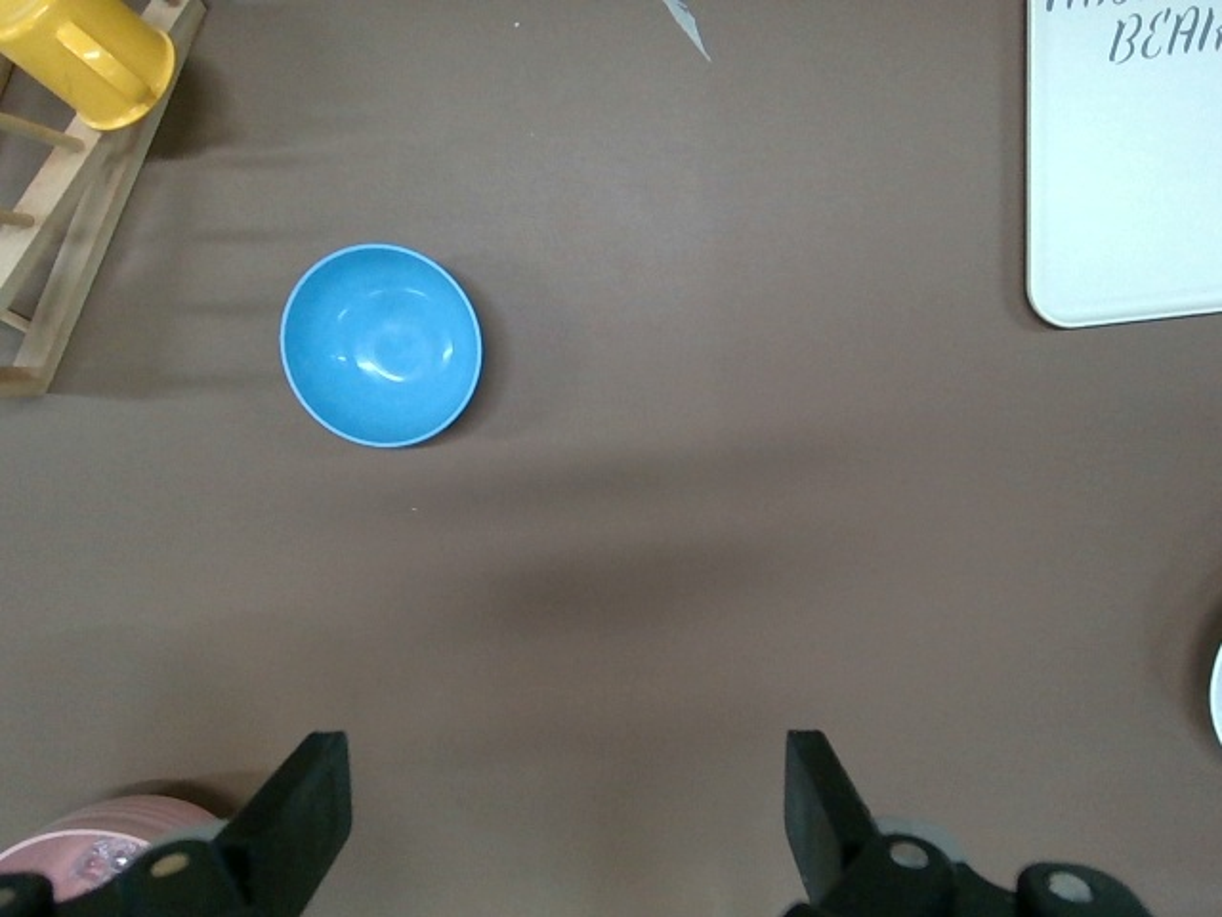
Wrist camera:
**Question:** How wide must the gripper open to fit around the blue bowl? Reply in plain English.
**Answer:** 13.1 cm wide.

